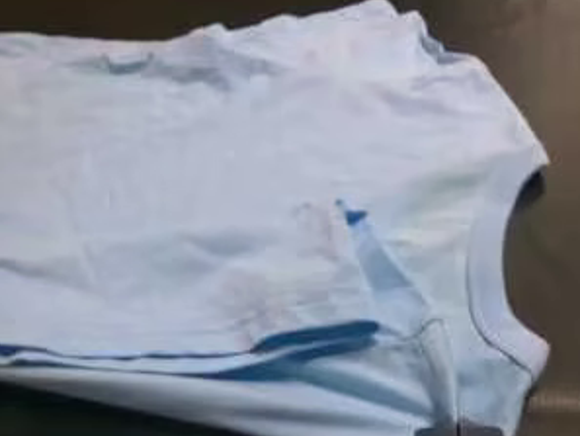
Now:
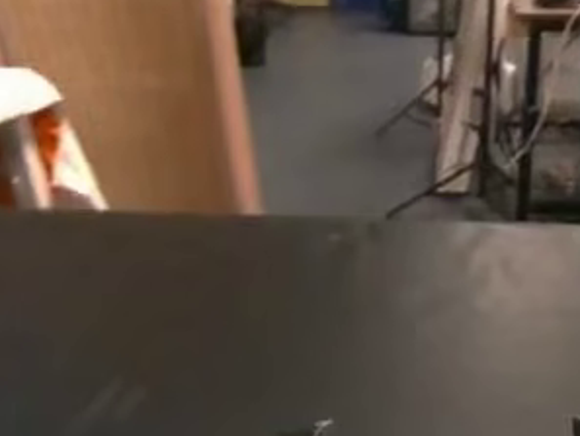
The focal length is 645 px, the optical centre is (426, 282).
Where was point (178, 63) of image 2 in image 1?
out of view
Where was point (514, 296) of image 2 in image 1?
[544, 25]
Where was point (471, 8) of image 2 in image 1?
out of view
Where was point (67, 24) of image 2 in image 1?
out of view
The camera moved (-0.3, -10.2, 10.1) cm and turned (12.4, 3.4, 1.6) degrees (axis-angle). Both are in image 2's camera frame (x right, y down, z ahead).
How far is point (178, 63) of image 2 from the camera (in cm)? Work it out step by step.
In image 1: out of view, so can't triangulate
Depth by eye ≈ 181.0 cm
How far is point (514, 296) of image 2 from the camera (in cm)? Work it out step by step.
In image 1: (544, 25)
Lens distortion: small
Without the rotation = (544, 25) rotated by (-12.4, -3.4, -1.6) degrees = (494, 175)
Shift in y = 175 - 296 = -121 px
Pixels from centre = 175 - 282 = -107 px
Depth = (focal length * move down - pixels from centre * move ahead) / shift = (645 * (-10.2) - (-107) * 10.1) / (-121) = (-6579 - (-1080.7)) / (-121) = -5498.3 / (-121) = 45.4 cm
